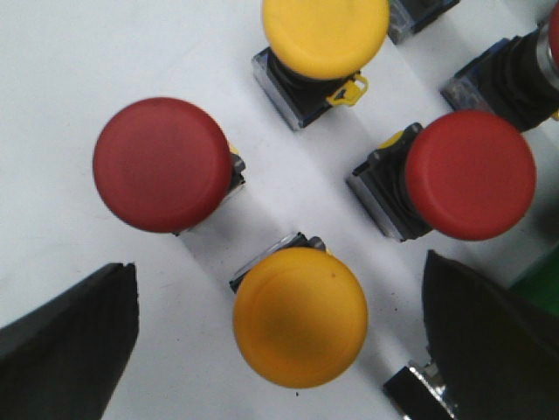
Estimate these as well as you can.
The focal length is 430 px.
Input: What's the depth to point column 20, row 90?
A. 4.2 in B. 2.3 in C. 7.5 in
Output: C
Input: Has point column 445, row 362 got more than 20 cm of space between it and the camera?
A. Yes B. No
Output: B
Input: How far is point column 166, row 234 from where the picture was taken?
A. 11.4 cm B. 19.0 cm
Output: B
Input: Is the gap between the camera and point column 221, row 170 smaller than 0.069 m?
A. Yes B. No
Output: B
